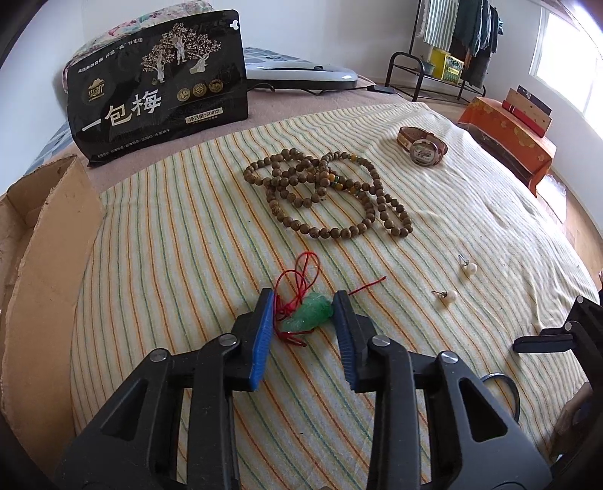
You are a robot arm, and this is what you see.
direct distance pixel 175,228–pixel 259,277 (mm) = 72
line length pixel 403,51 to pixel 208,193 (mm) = 2395
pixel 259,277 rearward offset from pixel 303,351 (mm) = 24
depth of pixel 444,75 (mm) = 1367
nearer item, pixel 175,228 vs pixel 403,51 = pixel 175,228
